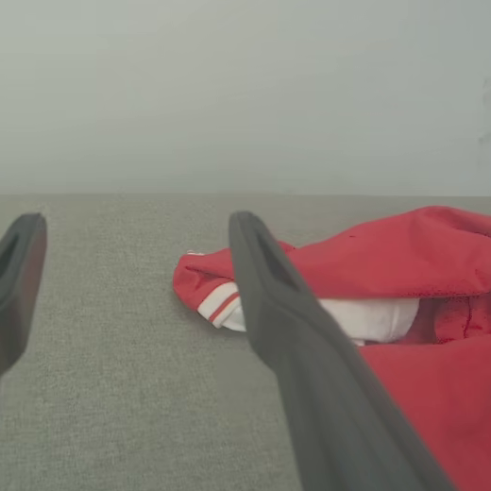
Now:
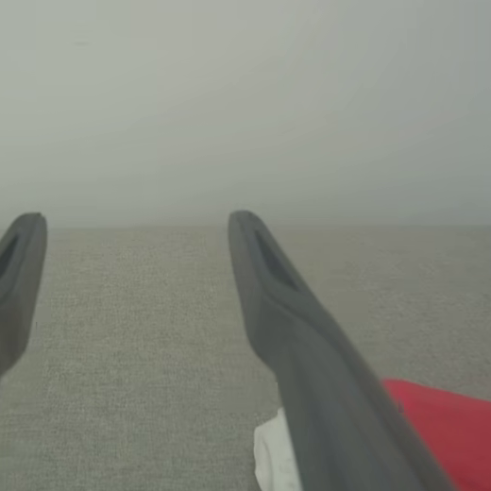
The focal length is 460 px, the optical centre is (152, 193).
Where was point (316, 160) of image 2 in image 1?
[197, 133]
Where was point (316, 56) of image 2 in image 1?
[198, 29]
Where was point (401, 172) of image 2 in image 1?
[276, 147]
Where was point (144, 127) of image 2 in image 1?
[23, 92]
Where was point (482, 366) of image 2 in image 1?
hidden
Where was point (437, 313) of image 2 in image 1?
hidden
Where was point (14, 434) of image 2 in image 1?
out of view
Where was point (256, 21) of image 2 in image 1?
out of view
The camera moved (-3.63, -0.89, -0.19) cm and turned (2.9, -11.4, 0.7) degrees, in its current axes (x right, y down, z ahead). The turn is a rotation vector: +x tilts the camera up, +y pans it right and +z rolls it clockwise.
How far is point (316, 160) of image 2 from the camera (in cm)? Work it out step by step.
Match in image 1: (197, 133)
Lens distortion: small
With the camera's turn undone = (197, 133) rotated by (-2.9, 11.4, -0.7) degrees = (291, 154)
Disparity in x = 291 − 316 = -25 px
Pixels from centre = 291 − 152 = 139 px
Depth = (focal length × move right − pixels from centre × move ahead) / disparity = (460 × (-3.63) − 139 × (-0.19)) / (-25) = (-1669.8 − (-26.41)) / (-25) = -1643.39 / (-25) = 65.7 cm
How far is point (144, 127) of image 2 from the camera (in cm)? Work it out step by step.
Match in image 1: (23, 92)
Lens distortion: small
With the camera's turn undone = (23, 92) rotated by (-2.9, 11.4, -0.7) degrees = (117, 120)
Disparity in x = 117 − 144 = -27 px
Pixels from centre = 117 − 152 = -35 px
Depth = (focal length × move right − pixels from centre × move ahead) / disparity = (460 × (-3.63) − (-35) × (-0.19)) / (-27) = (-1669.8 − 6.65) / (-27) = -1676.45 / (-27) = 62.1 cm
